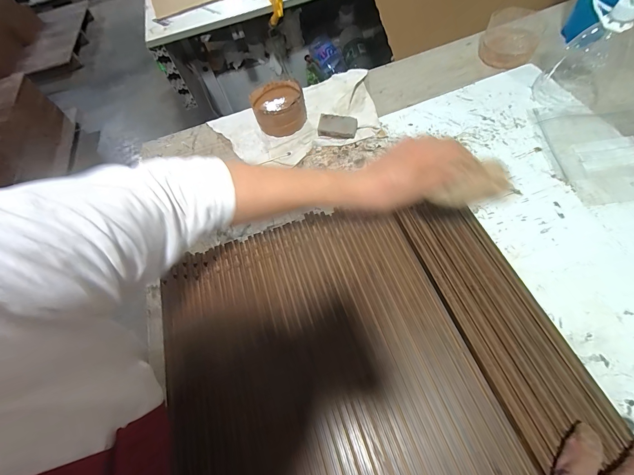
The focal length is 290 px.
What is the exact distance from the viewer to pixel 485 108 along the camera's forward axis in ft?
1.79

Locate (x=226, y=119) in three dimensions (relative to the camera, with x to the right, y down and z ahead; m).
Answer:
(-0.203, -0.266, 0.640)

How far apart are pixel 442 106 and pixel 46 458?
2.248 feet

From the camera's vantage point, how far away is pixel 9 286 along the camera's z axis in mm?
156

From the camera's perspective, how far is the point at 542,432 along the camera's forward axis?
283mm

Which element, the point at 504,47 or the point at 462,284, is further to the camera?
the point at 504,47

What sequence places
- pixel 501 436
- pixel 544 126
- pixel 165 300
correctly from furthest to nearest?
1. pixel 544 126
2. pixel 165 300
3. pixel 501 436

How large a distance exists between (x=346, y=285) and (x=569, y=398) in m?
0.26

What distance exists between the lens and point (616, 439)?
27.9cm

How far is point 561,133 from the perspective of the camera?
49.3 cm

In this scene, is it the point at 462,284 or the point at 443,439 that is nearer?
the point at 443,439

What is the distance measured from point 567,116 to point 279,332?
2.017 ft

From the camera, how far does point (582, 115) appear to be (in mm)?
506

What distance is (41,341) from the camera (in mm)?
176

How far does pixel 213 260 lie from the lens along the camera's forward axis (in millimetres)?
419

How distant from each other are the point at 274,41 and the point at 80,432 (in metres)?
1.56

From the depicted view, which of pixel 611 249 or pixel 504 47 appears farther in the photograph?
pixel 504 47

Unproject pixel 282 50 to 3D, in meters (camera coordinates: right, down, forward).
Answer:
(-0.168, -0.908, 1.385)

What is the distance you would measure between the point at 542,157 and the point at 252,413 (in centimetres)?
58.3

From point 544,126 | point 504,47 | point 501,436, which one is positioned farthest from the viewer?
point 504,47

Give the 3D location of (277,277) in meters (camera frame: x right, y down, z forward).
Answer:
(-0.055, 0.056, 0.393)

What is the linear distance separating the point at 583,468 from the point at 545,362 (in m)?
0.09

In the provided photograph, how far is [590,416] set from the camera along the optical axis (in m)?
0.29
